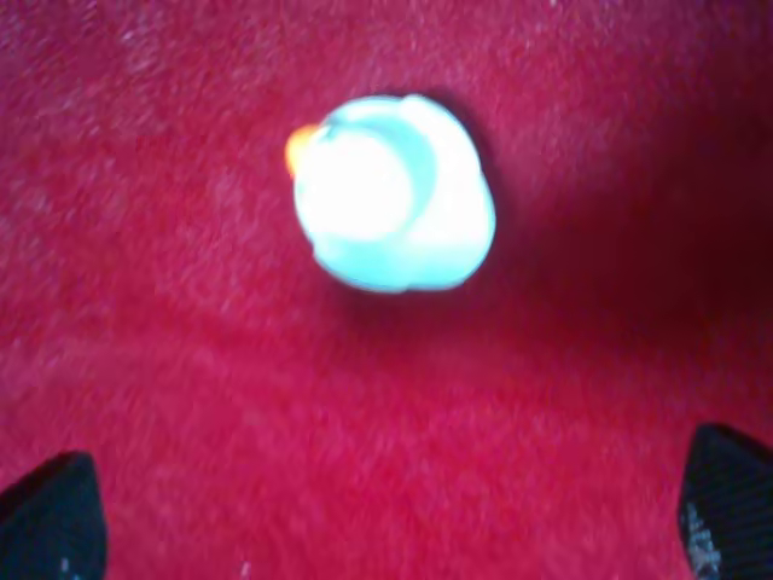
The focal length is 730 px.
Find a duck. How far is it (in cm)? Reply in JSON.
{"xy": [393, 199], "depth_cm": 16.5}
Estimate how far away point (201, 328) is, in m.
0.204
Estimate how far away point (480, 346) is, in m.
0.209
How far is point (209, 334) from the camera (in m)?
0.204
